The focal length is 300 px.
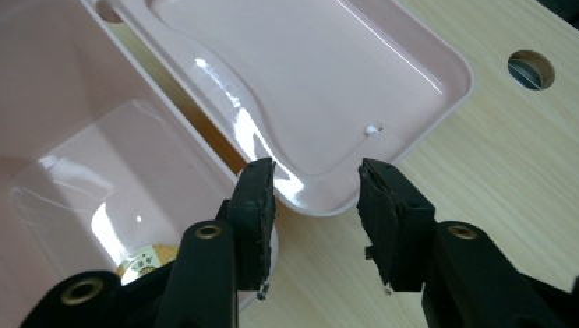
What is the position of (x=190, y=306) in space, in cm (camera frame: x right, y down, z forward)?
(-1.6, 2.3, 5.0)

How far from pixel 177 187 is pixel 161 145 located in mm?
43

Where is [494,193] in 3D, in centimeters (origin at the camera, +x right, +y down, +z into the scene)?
(18.8, 2.7, 27.5)

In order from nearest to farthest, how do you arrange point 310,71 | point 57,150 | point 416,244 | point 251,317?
point 416,244 < point 310,71 < point 251,317 < point 57,150

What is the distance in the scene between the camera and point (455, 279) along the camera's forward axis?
57mm

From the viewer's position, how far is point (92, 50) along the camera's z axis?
22.2 cm

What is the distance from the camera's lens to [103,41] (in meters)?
0.21

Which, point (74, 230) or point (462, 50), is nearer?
point (74, 230)

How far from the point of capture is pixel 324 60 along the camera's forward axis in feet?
0.68

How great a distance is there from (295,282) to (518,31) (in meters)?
0.36

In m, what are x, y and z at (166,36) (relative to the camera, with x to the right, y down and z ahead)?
(-0.074, -0.077, 0.182)

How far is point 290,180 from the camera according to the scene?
0.16 meters

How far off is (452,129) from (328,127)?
171mm

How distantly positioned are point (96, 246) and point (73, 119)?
0.11 metres

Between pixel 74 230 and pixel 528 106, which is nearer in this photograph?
pixel 74 230

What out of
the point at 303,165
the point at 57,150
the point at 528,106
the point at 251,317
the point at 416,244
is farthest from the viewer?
the point at 528,106

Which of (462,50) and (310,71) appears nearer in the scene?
(310,71)

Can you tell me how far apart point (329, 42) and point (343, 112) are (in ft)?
0.18

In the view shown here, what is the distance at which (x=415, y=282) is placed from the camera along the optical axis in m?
0.08

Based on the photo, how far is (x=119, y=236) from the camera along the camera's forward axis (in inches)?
9.87

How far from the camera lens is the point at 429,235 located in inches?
2.84

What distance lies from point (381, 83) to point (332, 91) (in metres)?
0.04

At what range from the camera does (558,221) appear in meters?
0.27
